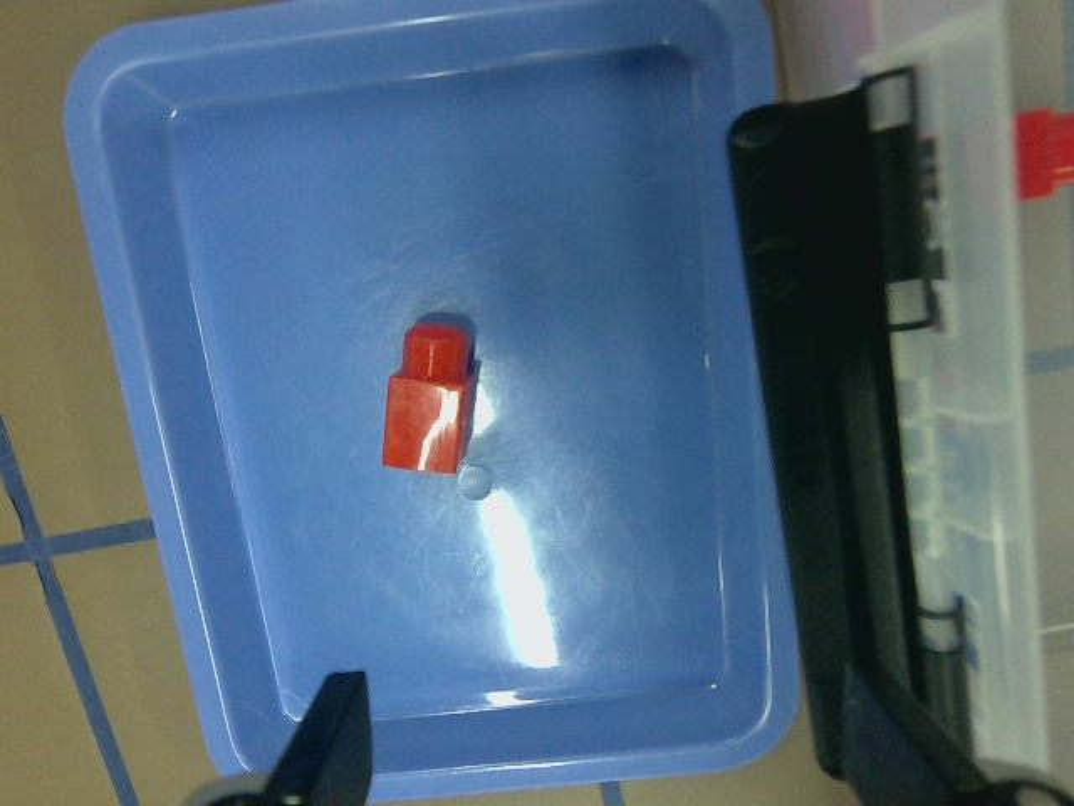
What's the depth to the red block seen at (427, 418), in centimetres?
30.7 centimetres
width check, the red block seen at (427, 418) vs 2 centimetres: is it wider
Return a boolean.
true
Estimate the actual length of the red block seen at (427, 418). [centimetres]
5.9 centimetres
